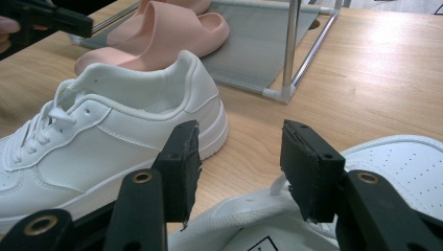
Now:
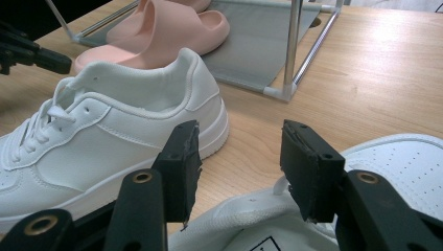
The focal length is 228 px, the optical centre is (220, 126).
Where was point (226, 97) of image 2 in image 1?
[225, 99]
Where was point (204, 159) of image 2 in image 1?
[203, 160]
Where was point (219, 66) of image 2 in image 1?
[219, 68]
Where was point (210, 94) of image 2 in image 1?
[209, 96]
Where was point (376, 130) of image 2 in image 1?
[374, 131]
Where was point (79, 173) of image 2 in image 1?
[80, 173]
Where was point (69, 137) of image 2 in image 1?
[70, 138]
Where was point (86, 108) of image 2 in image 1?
[86, 109]
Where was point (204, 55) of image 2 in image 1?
[203, 57]
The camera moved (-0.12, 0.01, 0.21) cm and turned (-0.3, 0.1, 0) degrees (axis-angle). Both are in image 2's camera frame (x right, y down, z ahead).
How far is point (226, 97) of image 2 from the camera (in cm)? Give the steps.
Match in image 1: (225, 99)
Lens distortion: small
Corrected for the turn = (225, 99) rotated by (0.3, -0.1, 0) degrees = (225, 98)
Shift in x = 225 - 226 = -1 px, too small to triangulate
Depth by eye: about 30.6 cm
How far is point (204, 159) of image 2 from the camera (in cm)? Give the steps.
Match in image 1: (203, 160)
Lens distortion: small
Corrected for the turn = (203, 160) rotated by (0.3, -0.1, 0) degrees = (203, 159)
Shift in x = 203 - 204 = -1 px, too small to triangulate
Depth by eye: about 24.7 cm
